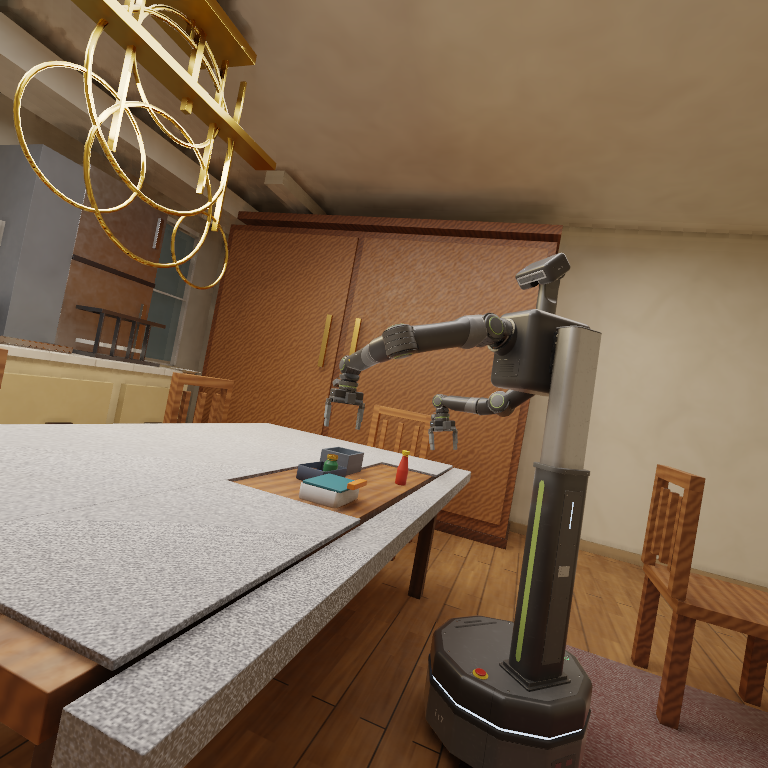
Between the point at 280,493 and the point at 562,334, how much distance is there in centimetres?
100.0

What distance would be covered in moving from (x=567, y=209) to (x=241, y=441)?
349.3 cm

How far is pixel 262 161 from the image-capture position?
113.34 inches

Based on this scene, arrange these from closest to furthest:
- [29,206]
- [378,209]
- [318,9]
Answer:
[318,9]
[29,206]
[378,209]

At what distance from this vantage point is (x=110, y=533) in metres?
0.746

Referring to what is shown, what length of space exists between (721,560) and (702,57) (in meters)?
3.613

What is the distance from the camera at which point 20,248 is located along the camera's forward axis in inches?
115.59

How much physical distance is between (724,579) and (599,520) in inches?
38.99

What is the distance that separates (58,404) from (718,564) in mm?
5106

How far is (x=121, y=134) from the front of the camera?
329.1 cm

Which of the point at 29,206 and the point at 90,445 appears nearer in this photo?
the point at 90,445

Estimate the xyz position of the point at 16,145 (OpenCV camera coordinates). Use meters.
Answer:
(-2.564, -1.664, 3.039)

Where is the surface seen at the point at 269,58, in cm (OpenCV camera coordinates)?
(-71.0, -201.7, 269.9)

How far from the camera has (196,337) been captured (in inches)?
210.63

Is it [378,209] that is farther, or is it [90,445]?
[378,209]

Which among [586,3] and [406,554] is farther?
[406,554]

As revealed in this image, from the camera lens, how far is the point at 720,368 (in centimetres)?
371.7

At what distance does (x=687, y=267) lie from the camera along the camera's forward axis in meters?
3.856

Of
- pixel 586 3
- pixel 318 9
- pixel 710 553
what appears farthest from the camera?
pixel 710 553

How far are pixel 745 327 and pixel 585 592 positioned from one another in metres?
2.654

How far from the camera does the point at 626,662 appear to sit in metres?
2.089

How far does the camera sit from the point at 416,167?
3.646 m

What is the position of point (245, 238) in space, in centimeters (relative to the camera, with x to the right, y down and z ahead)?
(-144.9, -152.3, 455.9)
